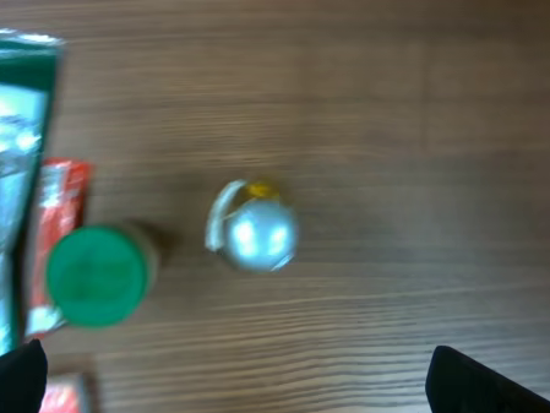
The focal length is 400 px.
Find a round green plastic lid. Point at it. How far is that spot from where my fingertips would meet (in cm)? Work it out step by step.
Where the fingertips would meet: at (235, 365), depth ~ 9.5 cm
Round green plastic lid: at (97, 264), depth ~ 25.2 cm
Forward = object depth - fingertip depth = 25.2 - 9.5 = 15.7 cm
Right of the fingertips ~ -8.8 cm
Down from the fingertips ~ -0.7 cm
Total distance = sqrt(forward**2 + right**2 + down**2) = sqrt(15.7**2 + (-8.8)**2 + (-0.7)**2) = 18.0 cm
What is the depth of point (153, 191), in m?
0.335
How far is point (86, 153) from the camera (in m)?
0.329
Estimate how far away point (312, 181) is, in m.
0.343
